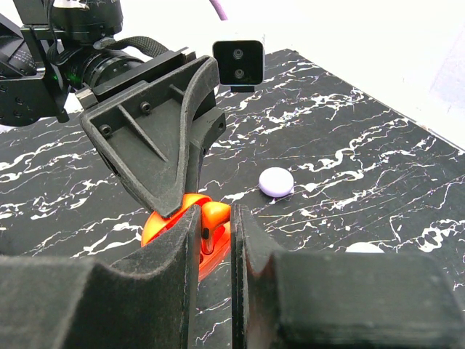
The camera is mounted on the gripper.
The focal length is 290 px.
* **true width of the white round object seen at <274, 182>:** 5 cm
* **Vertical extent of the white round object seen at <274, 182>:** 2 cm
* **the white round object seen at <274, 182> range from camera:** 40 cm
